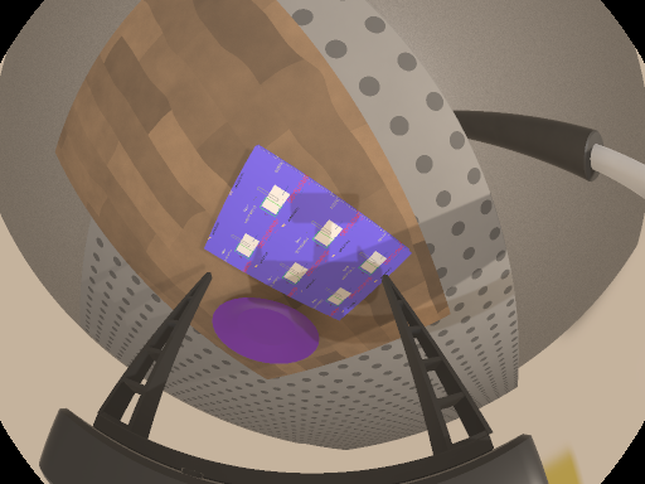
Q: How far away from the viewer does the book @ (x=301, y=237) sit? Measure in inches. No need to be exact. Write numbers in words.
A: Ten inches
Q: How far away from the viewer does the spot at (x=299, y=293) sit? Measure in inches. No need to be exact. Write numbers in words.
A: Eleven inches
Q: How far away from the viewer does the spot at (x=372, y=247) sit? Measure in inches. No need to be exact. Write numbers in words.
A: Ten inches
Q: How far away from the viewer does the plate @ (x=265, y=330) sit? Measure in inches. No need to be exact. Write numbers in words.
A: Thirteen inches
